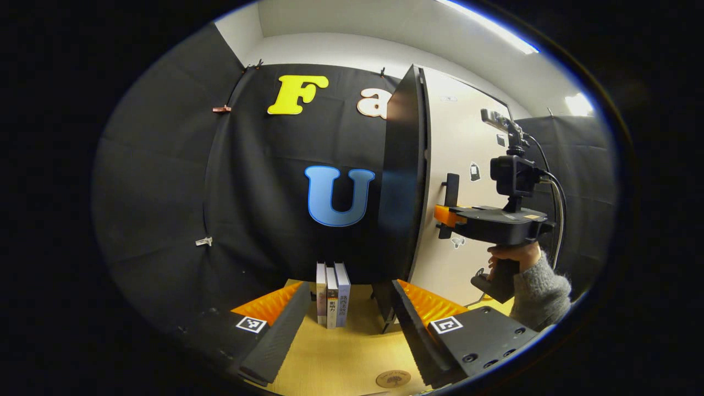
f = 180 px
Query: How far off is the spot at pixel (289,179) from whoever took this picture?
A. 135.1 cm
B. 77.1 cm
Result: B
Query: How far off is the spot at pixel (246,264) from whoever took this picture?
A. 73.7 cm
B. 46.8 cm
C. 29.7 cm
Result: A
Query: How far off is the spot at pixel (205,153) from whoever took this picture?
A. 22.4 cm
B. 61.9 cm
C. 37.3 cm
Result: B
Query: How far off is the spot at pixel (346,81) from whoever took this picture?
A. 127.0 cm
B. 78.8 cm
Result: B
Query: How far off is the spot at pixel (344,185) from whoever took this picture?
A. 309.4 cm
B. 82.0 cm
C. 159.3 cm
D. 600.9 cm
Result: B
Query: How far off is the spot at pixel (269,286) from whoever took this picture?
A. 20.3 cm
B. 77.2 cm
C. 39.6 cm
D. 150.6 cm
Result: B
